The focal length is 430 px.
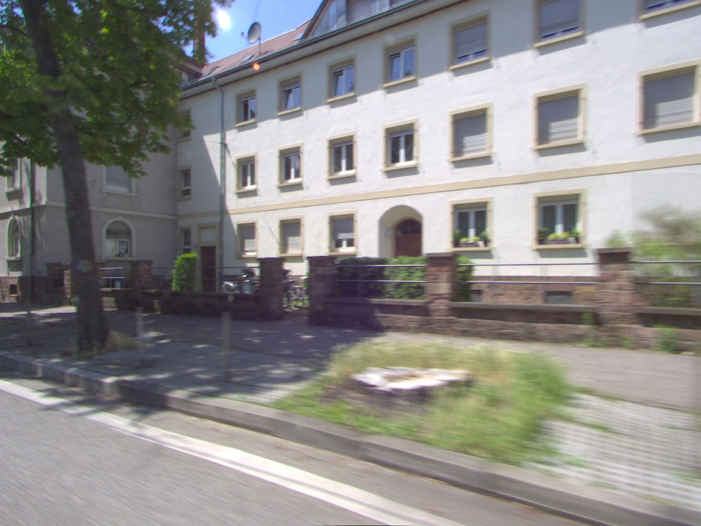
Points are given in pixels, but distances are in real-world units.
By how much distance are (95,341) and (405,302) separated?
576cm

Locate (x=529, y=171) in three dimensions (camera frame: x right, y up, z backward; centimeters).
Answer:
(561, 275, -1331)

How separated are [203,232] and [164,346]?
15080mm

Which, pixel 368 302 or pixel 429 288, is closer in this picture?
pixel 429 288

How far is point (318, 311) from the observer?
10262 millimetres

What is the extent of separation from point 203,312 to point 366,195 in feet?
24.5

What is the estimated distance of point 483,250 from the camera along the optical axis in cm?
1407

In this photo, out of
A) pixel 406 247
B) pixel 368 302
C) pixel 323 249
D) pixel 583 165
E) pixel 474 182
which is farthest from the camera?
pixel 323 249

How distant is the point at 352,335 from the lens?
8.71m

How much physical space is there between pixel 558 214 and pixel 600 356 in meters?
7.62

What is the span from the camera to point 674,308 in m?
6.49

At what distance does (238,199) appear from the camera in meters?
20.7

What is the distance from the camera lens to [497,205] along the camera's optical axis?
13.9m

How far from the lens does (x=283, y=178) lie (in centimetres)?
1931

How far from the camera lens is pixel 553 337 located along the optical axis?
24.1ft

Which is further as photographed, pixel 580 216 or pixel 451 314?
pixel 580 216

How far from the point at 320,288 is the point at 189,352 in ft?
11.9

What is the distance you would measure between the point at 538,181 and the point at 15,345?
45.0 feet

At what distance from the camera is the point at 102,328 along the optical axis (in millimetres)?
7774

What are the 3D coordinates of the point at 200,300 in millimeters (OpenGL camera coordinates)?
(-4406, -1056, -12751)

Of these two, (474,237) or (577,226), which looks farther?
(474,237)

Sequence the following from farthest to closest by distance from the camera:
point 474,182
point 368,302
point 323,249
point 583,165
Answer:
point 323,249
point 474,182
point 583,165
point 368,302

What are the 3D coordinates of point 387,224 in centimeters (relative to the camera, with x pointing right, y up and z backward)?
(144, 143, -1654)
